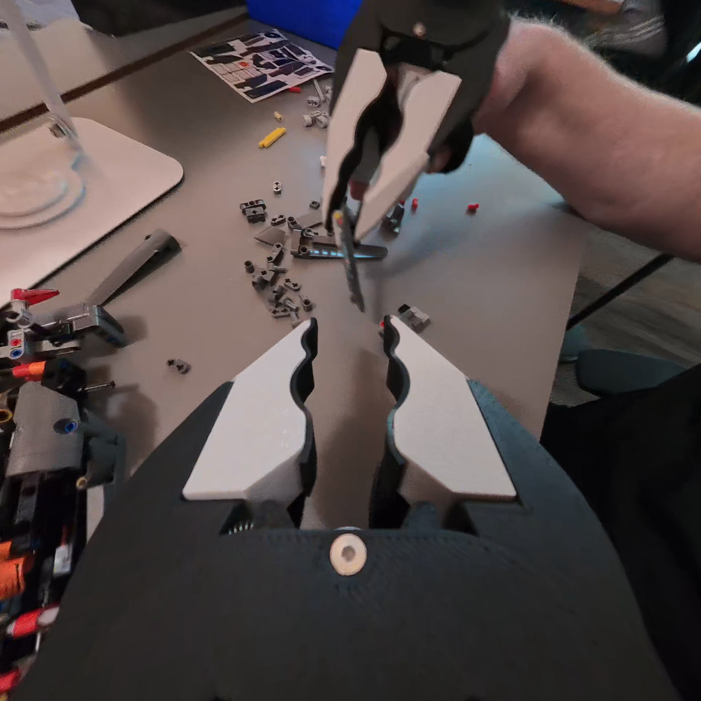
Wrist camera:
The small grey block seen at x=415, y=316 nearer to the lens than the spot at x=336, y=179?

No.

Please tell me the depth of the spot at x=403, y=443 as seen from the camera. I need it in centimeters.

7.3 centimeters.

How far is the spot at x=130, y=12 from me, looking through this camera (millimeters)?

408 millimeters.

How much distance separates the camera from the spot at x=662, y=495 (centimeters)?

18.9 centimeters.

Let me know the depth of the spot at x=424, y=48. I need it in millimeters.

169 millimeters.

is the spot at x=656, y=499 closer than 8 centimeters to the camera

No.

